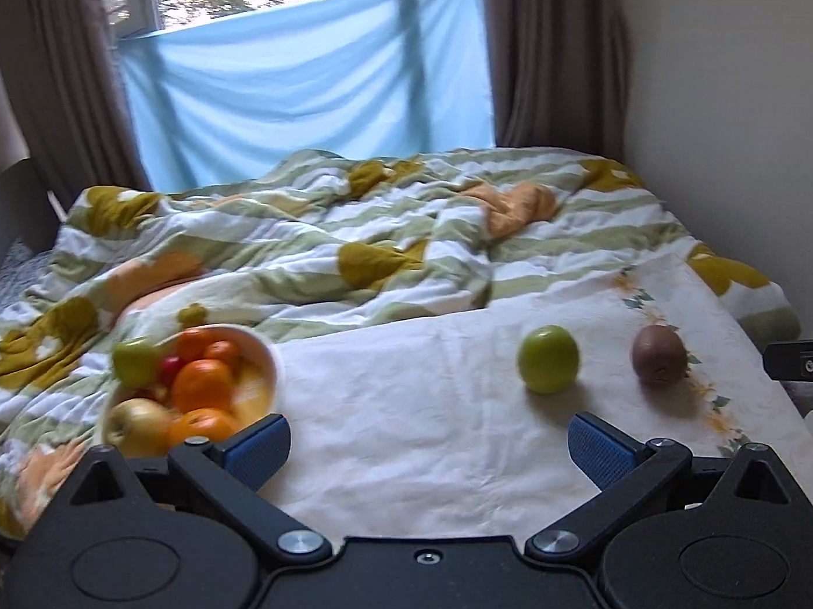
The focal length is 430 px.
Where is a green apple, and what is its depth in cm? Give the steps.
Position in the image: (548, 359)
Edge pixels: (541, 327), (556, 392)
Size in pixels = sqrt((556 - 541)**2 + (392 - 327)**2) = 67 px
Actual size ~ 5.2 cm
Distance from the camera = focal length * actual size / size in pixels = 430 * 5.2 / 67 = 33.4 cm
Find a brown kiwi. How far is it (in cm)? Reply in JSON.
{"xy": [659, 355], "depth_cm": 31.0}
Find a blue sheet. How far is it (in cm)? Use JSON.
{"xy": [307, 87], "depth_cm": 126.7}
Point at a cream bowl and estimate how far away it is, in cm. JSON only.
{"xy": [266, 372], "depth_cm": 36.1}
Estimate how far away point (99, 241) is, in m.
0.85
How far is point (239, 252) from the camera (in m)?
0.87
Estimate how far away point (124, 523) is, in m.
0.06
